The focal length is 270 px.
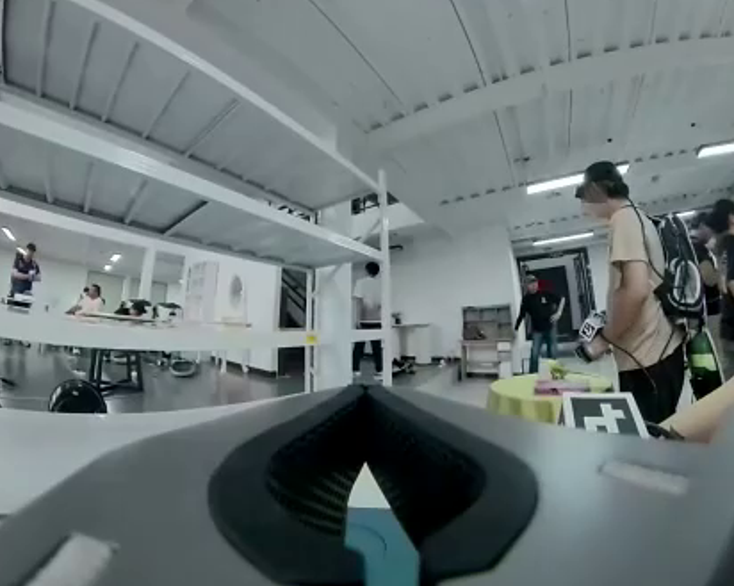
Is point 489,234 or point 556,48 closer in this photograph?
point 556,48

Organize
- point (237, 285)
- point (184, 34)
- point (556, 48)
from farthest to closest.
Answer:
1. point (237, 285)
2. point (556, 48)
3. point (184, 34)

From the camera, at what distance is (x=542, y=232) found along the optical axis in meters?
4.600

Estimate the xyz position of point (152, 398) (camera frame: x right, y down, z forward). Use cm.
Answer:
(-191.4, 100.3, 198.7)

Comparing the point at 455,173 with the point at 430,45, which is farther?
the point at 455,173

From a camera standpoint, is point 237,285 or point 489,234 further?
point 489,234

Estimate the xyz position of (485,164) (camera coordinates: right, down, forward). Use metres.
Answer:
(1.429, -1.502, 2.830)

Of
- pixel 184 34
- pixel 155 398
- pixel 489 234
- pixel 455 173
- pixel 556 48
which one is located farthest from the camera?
pixel 489 234

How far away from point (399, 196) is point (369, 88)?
1458 millimetres

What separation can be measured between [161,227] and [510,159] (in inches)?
132.18

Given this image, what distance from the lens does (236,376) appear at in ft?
10.976

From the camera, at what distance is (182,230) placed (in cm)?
96.7

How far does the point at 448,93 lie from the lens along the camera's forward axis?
1.798 metres

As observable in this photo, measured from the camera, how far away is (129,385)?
6.752 ft

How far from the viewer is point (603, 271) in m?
4.517

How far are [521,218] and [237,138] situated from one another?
4794 millimetres

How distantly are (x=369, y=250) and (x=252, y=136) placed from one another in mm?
773

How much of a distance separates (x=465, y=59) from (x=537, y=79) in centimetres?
59.4

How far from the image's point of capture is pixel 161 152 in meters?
0.966

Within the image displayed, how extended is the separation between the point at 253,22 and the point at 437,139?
1936mm

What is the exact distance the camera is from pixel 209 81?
633 mm

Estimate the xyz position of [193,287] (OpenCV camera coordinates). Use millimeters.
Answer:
(-3328, -39, 4618)

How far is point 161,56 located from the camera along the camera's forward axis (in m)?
0.505
